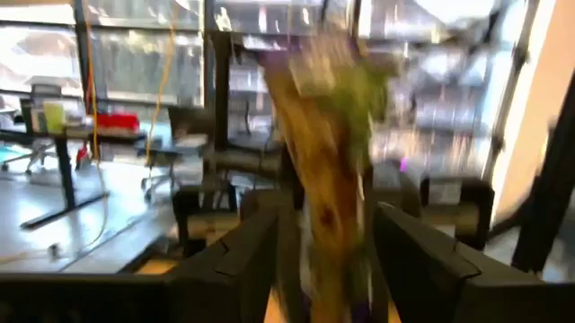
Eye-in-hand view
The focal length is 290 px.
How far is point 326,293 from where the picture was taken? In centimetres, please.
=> roughly 10.4 cm
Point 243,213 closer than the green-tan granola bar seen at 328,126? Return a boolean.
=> false
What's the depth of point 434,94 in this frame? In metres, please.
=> roughly 3.234 m
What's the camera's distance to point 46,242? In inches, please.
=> roughly 86.8 in
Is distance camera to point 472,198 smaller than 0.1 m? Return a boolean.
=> false
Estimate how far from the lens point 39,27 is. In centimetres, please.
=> roughly 339.3 cm
